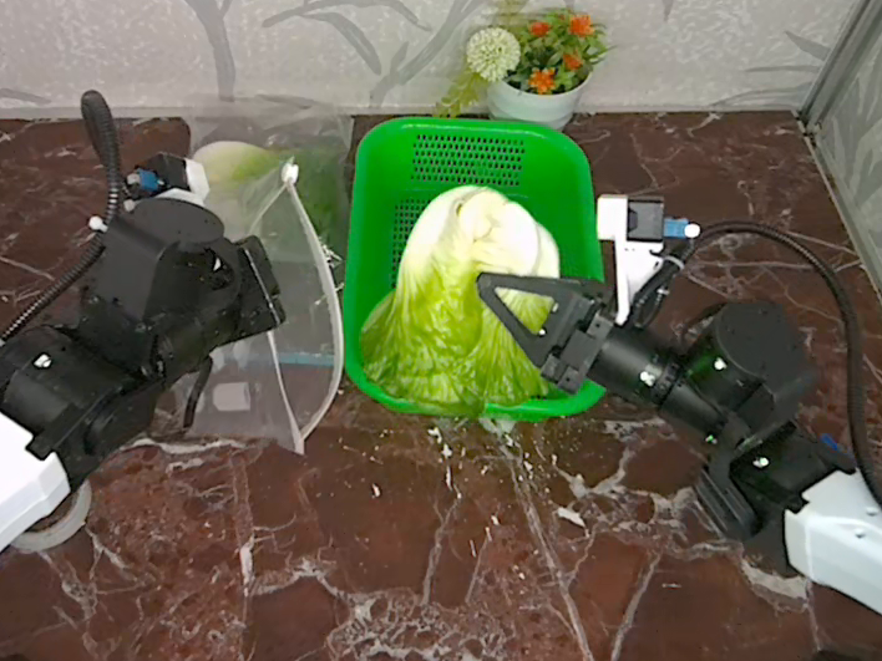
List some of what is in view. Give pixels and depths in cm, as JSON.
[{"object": "potted flower plant", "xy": [535, 71], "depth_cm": 110.2}]
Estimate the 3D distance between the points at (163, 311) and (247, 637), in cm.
42.0
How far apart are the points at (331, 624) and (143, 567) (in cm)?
18.4
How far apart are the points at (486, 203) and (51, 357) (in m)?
0.342
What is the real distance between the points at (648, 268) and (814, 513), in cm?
18.9
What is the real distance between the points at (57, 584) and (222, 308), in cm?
39.7
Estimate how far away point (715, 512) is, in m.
0.612
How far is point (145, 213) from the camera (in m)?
0.558
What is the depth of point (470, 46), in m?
1.100
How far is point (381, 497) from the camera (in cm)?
90.0
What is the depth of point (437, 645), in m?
0.817
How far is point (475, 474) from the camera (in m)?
0.910
